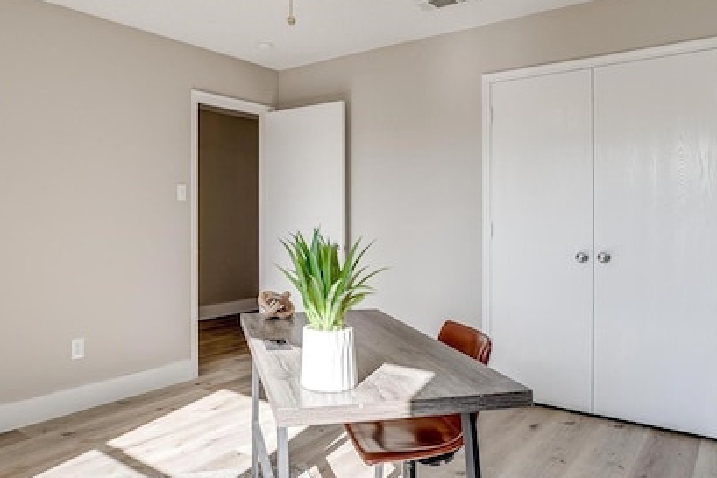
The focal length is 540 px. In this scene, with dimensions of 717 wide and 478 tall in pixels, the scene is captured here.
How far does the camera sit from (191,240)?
402 cm

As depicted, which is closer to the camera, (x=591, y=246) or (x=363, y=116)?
(x=591, y=246)

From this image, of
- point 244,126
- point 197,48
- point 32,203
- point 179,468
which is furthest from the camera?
point 244,126

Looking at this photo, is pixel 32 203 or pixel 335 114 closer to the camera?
pixel 32 203

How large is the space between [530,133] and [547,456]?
1929 mm

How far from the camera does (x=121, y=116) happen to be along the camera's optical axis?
351 cm

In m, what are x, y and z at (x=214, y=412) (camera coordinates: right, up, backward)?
(-0.90, -1.07, -3.30)

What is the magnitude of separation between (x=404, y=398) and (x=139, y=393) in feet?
9.39

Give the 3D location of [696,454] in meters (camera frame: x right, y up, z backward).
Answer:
(1.71, -1.09, -2.94)

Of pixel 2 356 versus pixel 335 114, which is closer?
pixel 2 356

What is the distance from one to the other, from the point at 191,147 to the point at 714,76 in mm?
3303

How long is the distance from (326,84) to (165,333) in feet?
7.76

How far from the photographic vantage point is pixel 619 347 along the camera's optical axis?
3345 mm

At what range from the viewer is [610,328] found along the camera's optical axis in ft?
11.1

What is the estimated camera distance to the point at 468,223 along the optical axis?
3.83m

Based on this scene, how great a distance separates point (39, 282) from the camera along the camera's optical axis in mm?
3104

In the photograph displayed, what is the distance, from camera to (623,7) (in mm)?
3281

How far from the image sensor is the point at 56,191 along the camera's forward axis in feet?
10.4

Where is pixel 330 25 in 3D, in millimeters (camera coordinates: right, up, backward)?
(-202, 1465, -3651)

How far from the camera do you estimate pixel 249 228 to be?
6.59m

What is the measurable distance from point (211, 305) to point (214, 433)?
10.8 ft

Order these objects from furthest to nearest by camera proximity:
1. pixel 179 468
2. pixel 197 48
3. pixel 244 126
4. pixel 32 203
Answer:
pixel 244 126 > pixel 197 48 > pixel 32 203 > pixel 179 468

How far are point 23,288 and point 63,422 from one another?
33.0 inches
